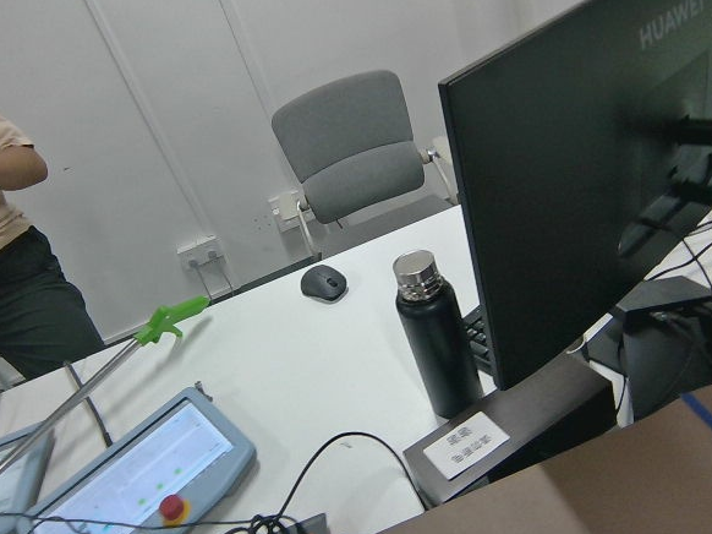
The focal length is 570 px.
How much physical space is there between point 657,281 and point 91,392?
3.075ft

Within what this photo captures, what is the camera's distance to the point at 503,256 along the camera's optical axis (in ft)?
1.550

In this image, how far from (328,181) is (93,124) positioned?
3.008ft

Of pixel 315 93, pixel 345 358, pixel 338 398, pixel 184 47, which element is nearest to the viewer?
pixel 338 398

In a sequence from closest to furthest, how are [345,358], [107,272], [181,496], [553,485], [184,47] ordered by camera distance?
[553,485] < [181,496] < [345,358] < [184,47] < [107,272]

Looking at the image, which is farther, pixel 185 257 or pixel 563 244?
pixel 185 257

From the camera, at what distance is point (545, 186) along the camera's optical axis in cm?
46.9

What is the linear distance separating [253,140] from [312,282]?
1.330 metres

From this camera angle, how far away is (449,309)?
63.4 cm

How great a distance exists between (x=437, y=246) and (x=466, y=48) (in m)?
1.476

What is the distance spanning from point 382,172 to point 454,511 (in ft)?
4.805

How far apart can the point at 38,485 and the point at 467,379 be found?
662 millimetres

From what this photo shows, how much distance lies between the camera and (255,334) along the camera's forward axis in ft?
3.311

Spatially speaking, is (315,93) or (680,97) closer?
(680,97)

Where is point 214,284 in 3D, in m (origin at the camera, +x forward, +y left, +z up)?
(2.472, 0.619, -0.078)

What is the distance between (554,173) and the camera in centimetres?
47.1

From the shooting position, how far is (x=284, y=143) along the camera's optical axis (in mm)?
1839

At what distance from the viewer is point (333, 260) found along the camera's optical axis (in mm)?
1130

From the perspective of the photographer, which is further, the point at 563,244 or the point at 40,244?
the point at 40,244

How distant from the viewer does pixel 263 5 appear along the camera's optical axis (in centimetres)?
201.6

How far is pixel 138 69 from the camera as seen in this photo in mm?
2007

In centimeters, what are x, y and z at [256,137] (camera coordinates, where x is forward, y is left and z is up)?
(222.5, 39.4, 51.0)

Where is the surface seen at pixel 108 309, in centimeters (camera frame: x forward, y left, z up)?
(240.0, 105.5, -18.0)
